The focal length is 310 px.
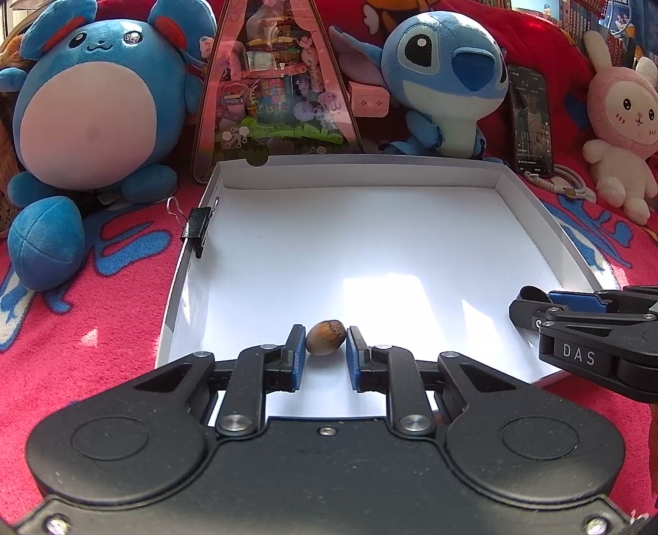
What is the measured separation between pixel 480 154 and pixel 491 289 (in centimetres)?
17.3

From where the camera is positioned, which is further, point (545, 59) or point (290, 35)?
point (545, 59)

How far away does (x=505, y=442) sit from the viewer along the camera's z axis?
4.7 cm

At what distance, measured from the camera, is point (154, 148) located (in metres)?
0.245

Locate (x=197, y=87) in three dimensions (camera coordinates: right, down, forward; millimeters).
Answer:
(-126, -168, 246)

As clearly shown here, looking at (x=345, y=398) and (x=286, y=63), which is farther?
(x=286, y=63)

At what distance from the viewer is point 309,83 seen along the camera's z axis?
9.85 inches

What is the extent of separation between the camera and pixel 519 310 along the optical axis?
0.178 metres

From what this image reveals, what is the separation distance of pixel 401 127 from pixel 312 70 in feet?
0.383

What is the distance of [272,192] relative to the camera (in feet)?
0.906

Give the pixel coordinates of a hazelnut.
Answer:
(326, 343)

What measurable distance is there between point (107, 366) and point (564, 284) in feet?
1.170

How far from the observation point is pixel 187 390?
71 mm

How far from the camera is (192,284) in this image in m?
0.184

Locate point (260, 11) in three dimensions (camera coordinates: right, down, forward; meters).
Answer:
(-0.057, -0.211, 0.192)

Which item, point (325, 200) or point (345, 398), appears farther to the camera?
point (325, 200)

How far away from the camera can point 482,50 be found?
0.209m

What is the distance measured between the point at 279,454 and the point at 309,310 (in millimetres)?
140
